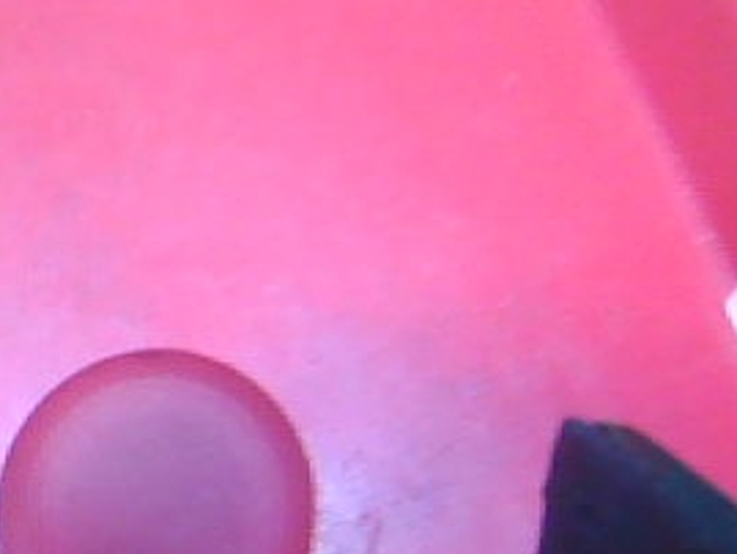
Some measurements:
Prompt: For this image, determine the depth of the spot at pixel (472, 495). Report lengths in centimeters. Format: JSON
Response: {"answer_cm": 24.1}

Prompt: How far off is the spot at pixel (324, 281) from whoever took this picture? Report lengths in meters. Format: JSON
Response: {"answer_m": 0.245}

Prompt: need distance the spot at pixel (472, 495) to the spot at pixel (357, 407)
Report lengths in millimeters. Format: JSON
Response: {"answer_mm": 25}

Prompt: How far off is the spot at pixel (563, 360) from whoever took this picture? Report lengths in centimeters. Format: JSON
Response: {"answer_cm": 25.0}

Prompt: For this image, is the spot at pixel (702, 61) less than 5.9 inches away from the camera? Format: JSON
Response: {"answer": false}

